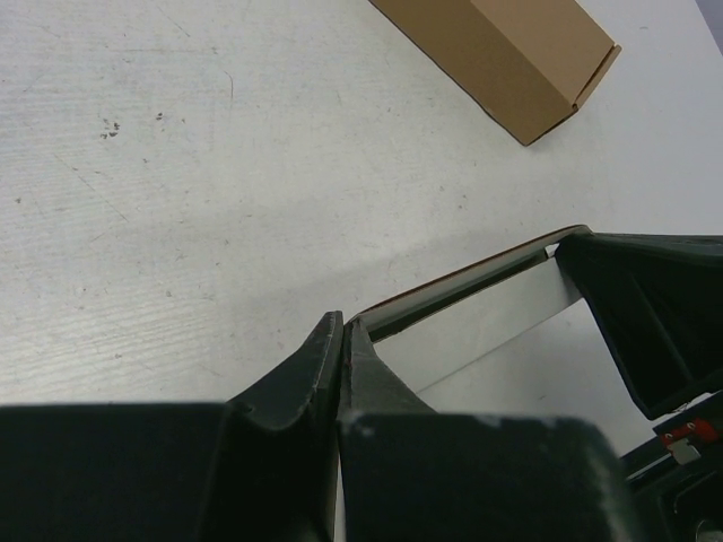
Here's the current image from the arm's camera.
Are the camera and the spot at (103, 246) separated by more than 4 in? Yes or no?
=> yes
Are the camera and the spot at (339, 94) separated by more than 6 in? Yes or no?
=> yes
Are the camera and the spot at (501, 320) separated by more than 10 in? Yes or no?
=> no
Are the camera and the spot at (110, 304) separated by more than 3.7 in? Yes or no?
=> yes
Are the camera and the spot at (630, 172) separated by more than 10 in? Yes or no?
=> yes
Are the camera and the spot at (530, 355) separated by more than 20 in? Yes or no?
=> no
